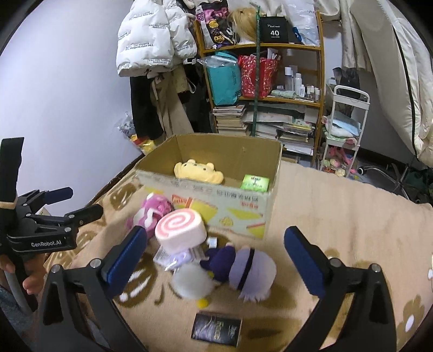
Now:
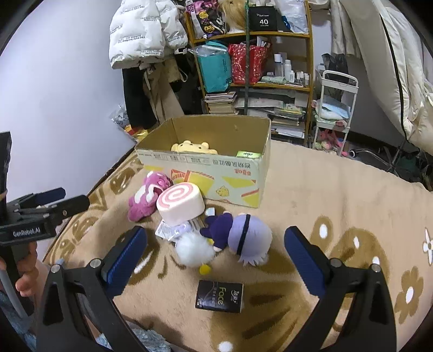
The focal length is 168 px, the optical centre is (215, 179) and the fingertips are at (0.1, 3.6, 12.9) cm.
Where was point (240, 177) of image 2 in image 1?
[246, 210]
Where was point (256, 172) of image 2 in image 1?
[264, 206]
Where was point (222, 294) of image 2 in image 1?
[219, 328]
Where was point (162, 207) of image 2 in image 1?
[160, 235]
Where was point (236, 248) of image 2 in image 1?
[238, 283]
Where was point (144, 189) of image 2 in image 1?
[143, 212]
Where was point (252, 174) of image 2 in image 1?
[260, 208]
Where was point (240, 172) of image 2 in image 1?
[246, 205]
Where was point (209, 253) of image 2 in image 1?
[208, 286]
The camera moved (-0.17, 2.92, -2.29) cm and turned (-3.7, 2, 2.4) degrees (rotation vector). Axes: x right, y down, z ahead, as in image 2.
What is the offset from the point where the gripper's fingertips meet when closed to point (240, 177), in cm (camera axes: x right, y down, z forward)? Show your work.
Match in image 1: (246, 210)
Lens distortion: small
With the camera's turn undone = (246, 210) rotated by (3.7, -2, -2.4) degrees = (241, 198)
Shift in y = 198 - 177 = 21 px
Pixels from centre = 198 - 179 = 19 px
Depth = (focal length · move down - pixels from centre · move ahead) / shift = (168 · 2.92 - 19 · (-2.29)) / 21 = (490.56 - (-43.51)) / 21 = 534.07 / 21 = 25.4 cm
Right of the camera = (x - centre x) · depth / focal length = (240 - 215) · 25.4 / 168 = 3.8 cm
Down from the camera = (y - centre y) · depth / focal length = (177 - 179) · 25.4 / 168 = -0.3 cm
Offset = (right, down, depth) - fingertips = (3.8, -0.3, 25.4) - (0.1, 3.6, 12.9) = (3.7, -3.9, 12.5) cm
Would closing now pinch that exact spot? no
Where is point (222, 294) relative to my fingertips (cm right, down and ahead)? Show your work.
Match in image 1: (219, 328)
Lens distortion: too large to triangulate
Depth ≈ 19.3 cm
Right of the camera ≈ 0.9 cm
Down from the camera ≈ 15.9 cm
Offset = (right, down, depth) - fingertips = (0.9, 15.9, 19.3) - (0.1, 3.6, 12.9) = (0.8, 12.3, 6.4) cm
Would closing now pinch that exact spot? no
